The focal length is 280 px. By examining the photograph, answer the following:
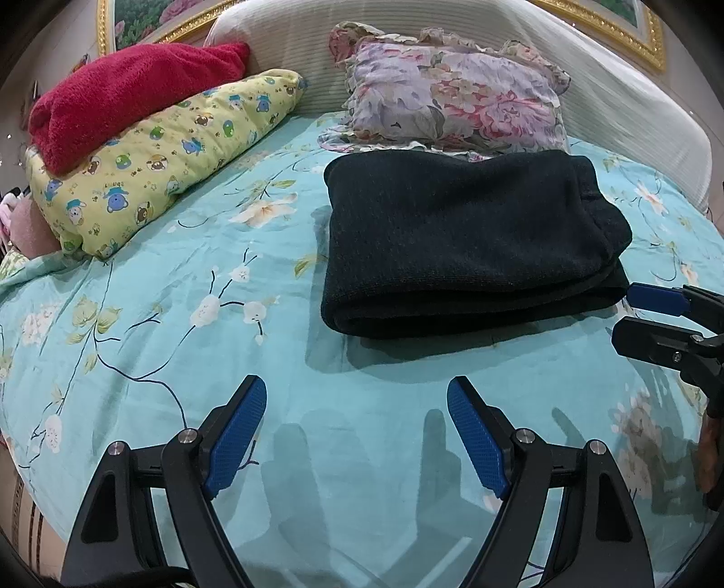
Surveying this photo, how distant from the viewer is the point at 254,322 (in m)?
0.17

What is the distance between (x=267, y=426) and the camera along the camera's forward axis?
0.404 ft

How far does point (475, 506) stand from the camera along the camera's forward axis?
3.61 inches

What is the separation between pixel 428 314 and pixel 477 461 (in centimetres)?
7.5

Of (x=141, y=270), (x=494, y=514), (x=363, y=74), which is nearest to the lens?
(x=494, y=514)

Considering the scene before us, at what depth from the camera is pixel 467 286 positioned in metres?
0.13

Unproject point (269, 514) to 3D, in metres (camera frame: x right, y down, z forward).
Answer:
(-0.038, 0.091, 0.091)

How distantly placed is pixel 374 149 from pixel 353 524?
426 mm

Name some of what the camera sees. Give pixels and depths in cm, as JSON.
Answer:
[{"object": "smooth floral sheet", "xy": [135, 326], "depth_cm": 16.1}]

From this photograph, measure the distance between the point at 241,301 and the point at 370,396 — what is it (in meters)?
0.11

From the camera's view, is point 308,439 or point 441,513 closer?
point 441,513

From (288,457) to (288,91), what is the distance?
0.56 m

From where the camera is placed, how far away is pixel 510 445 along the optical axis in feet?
0.22

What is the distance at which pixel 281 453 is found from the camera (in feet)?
0.37

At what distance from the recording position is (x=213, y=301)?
0.580 feet

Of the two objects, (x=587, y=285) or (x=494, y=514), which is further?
(x=587, y=285)

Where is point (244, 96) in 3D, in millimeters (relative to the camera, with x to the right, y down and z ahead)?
(-186, -344, 339)

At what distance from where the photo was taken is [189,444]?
0.213ft
